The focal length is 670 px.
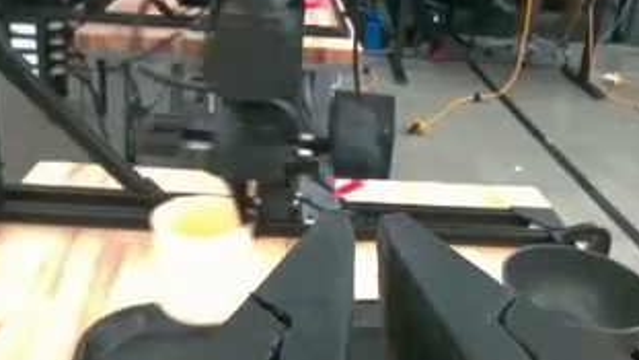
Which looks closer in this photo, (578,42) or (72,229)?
(72,229)

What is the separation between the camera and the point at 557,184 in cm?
276.3

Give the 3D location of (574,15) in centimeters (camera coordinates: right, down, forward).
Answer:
(152.4, -98.5, 393.7)

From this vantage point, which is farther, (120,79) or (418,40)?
(418,40)

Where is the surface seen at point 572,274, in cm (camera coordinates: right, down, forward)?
(26.2, 9.7, 70.1)

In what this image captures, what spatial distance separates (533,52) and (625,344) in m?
3.838

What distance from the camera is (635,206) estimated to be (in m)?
2.654

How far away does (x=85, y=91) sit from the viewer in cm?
178.8

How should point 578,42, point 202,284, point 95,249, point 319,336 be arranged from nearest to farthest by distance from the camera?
point 319,336
point 202,284
point 95,249
point 578,42

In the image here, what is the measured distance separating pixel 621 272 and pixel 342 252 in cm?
67.0

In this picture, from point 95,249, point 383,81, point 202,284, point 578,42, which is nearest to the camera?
point 202,284

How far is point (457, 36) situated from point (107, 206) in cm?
347.3

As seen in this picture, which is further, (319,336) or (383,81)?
(383,81)

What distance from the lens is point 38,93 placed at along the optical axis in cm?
76.0

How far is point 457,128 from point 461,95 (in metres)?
0.467

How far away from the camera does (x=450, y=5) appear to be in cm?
390.0

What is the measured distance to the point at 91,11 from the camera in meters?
1.788

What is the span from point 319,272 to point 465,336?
0.022 m

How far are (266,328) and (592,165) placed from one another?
10.339ft

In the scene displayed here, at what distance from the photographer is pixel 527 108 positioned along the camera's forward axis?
11.769 feet

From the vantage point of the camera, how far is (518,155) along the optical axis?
2.997 metres

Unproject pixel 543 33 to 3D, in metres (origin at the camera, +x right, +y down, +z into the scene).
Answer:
(1.386, -0.906, 4.085)

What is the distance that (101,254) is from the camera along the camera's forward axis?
2.530ft
